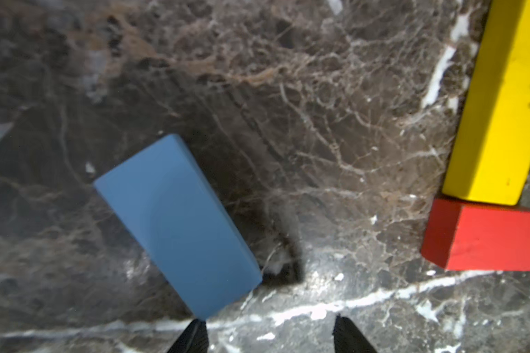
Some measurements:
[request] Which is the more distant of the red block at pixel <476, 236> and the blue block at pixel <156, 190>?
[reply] red block
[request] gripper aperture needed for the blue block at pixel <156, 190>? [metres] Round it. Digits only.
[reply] 0.03
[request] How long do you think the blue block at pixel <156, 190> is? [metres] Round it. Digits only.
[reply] 0.06
